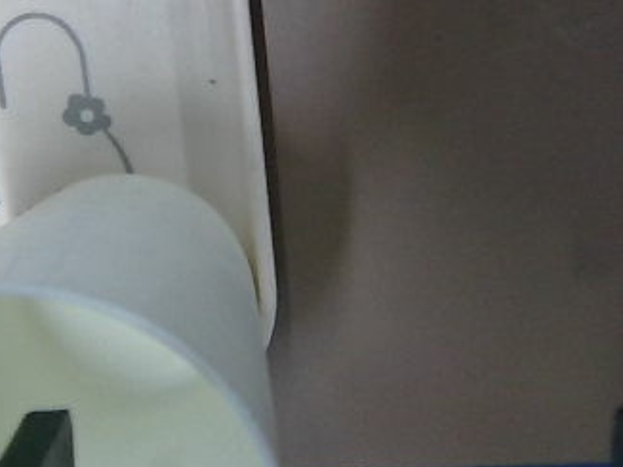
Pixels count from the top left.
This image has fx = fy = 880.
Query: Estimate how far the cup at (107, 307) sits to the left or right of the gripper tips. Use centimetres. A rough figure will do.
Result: left 4 centimetres
